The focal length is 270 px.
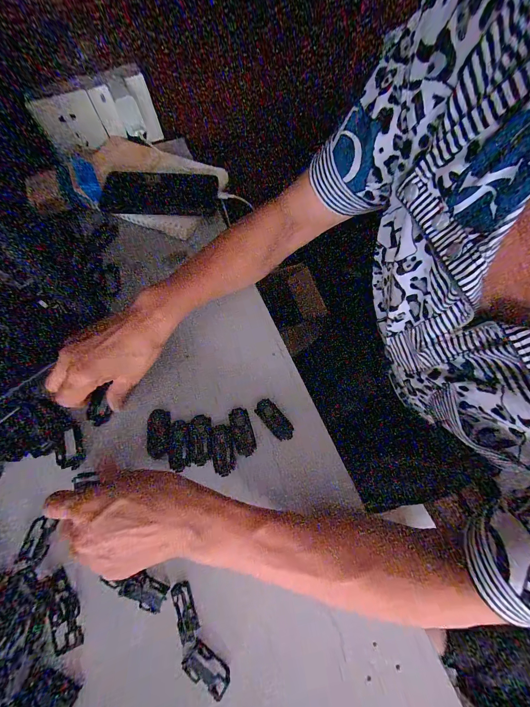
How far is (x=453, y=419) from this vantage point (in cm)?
23.5

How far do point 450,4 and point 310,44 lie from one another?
11.5 cm

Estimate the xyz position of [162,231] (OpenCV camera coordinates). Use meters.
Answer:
(-0.150, -0.178, 0.398)

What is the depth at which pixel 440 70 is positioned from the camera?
0.17 meters

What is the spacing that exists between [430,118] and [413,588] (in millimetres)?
332

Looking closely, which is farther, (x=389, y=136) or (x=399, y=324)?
(x=399, y=324)

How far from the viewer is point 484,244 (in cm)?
17.7

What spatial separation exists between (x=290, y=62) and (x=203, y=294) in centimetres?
26.2

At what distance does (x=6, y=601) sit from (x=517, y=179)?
49.6 centimetres

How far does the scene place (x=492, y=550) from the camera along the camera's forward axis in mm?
190

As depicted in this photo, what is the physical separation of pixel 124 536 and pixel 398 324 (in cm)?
30.3

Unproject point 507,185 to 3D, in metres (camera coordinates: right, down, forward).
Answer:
(0.142, -0.098, 0.160)

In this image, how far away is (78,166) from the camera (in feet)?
1.29

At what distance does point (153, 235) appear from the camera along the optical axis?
0.40 meters

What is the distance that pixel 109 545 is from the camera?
0.20 metres

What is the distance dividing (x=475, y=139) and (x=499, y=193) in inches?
1.43

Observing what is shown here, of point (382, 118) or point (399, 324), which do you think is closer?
point (382, 118)

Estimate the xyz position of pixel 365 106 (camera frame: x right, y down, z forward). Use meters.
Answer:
(0.082, -0.203, 0.224)

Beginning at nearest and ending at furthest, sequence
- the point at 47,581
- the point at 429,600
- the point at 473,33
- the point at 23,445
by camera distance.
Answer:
1. the point at 473,33
2. the point at 429,600
3. the point at 47,581
4. the point at 23,445

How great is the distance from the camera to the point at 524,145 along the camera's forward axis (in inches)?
5.78

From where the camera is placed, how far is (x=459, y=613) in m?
0.20

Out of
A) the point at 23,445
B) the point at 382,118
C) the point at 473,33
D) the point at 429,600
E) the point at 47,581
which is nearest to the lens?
the point at 473,33
